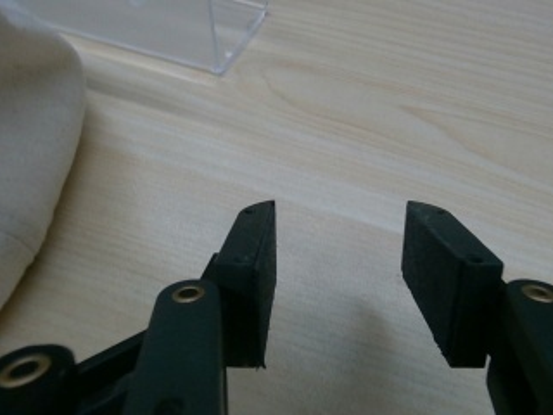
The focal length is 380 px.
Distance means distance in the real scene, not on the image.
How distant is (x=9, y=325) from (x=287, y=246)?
8.9 cm

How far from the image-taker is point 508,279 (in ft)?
0.410

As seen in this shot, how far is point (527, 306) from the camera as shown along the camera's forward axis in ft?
0.195

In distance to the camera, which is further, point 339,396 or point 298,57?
point 298,57

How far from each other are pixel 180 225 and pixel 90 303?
3.8 centimetres

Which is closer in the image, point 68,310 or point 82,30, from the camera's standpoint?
point 68,310

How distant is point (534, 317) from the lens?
57mm

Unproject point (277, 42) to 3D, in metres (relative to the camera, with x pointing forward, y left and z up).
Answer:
(0.203, -0.001, 0.089)

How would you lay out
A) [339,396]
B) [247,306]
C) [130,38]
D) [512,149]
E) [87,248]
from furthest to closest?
[130,38]
[512,149]
[87,248]
[339,396]
[247,306]

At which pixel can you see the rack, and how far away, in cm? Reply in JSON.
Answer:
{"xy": [175, 26], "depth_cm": 19.6}

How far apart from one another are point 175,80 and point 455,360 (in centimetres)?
16.8

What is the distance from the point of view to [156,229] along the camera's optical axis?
0.140 m

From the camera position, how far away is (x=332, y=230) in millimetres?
139

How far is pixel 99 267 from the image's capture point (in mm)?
131

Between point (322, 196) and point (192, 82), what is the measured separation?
0.089 meters

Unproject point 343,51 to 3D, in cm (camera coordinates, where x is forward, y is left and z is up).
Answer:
(20.0, -3.6, 8.4)

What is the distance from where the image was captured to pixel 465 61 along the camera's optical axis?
198mm

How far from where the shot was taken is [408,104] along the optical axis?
0.177 meters
